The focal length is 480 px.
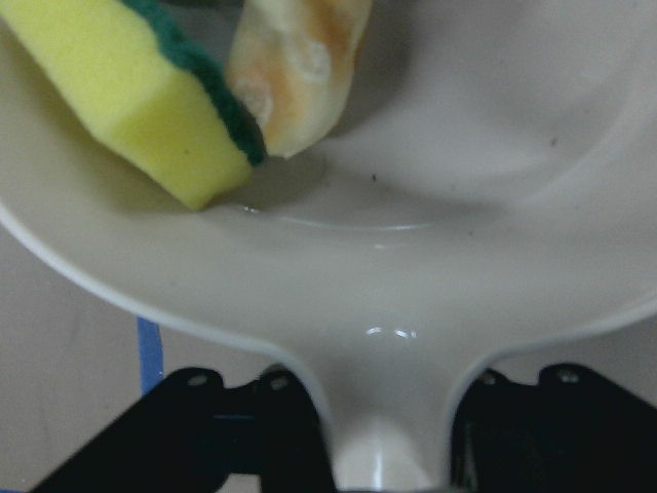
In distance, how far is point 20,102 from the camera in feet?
0.440

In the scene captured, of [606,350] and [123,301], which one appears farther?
[606,350]

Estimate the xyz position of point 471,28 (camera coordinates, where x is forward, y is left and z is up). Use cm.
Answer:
(15.2, -4.3, 6.9)

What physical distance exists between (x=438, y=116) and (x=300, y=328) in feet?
0.274

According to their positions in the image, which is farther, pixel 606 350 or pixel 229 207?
pixel 606 350

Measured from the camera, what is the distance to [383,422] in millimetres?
109

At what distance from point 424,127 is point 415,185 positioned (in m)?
0.019

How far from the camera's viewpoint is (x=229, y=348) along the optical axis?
198mm

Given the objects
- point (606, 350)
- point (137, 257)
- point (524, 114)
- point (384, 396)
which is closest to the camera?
point (384, 396)

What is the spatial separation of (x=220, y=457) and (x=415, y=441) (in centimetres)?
4.2

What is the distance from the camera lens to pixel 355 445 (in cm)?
10.5

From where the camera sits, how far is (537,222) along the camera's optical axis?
15.5 cm

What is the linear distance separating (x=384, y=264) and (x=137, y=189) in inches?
3.22

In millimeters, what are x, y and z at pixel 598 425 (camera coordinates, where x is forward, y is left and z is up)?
(95, -52, -36)

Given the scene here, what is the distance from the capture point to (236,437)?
0.101 m

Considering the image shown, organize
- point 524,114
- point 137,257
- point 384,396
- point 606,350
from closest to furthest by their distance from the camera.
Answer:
point 384,396
point 137,257
point 524,114
point 606,350

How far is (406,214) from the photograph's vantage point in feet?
0.543

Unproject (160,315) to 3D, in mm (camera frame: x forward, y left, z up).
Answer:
(126, 46, -19)

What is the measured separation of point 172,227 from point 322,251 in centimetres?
4.8

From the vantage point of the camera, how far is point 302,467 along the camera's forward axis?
81 millimetres

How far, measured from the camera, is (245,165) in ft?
0.488

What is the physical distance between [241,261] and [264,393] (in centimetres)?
5.4

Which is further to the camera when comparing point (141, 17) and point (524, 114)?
point (524, 114)
